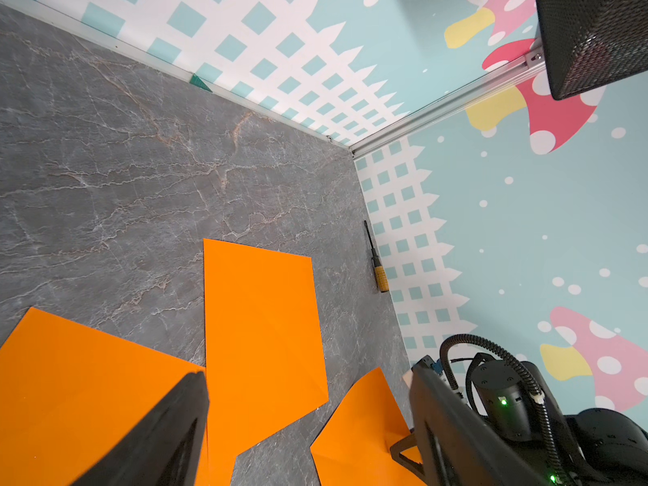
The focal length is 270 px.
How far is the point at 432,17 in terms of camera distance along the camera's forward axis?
0.394m

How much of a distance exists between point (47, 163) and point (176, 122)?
127 millimetres

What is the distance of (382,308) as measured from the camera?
0.628 m

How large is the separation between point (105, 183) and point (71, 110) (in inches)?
2.25

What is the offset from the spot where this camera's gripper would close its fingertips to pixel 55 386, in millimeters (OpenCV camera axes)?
(-159, 35, 61)

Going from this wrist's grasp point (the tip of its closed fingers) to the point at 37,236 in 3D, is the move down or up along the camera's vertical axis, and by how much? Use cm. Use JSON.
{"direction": "up", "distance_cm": 5.2}

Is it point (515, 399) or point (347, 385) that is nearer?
point (515, 399)

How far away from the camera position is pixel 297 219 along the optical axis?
1.394 ft

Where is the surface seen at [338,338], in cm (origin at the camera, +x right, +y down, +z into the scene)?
(2.2, 14.3, 44.3)

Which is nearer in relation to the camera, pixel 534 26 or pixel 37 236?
pixel 37 236

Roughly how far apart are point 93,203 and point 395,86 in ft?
1.752

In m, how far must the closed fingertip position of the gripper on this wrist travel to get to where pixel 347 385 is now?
0.374

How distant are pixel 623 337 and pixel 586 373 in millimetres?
92

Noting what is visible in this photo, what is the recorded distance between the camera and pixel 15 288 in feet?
0.497

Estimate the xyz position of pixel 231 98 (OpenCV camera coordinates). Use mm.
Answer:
(-139, -201, 390)

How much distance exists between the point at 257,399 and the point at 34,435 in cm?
17.4

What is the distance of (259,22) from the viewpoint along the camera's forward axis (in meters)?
0.308

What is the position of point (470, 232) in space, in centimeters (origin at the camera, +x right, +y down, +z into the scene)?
(34.1, -2.4, 66.5)

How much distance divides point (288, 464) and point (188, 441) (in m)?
0.272

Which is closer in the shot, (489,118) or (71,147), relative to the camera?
(71,147)

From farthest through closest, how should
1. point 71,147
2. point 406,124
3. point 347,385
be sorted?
point 406,124, point 347,385, point 71,147

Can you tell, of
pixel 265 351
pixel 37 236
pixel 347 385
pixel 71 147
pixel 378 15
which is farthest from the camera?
pixel 347 385

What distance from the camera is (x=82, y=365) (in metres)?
0.170

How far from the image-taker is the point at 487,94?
2.043 ft

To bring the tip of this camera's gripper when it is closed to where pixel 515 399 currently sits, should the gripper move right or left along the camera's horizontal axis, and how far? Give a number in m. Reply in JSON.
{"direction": "right", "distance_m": 0.217}

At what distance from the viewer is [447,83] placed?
23.35 inches

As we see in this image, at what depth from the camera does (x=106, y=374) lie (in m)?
0.180
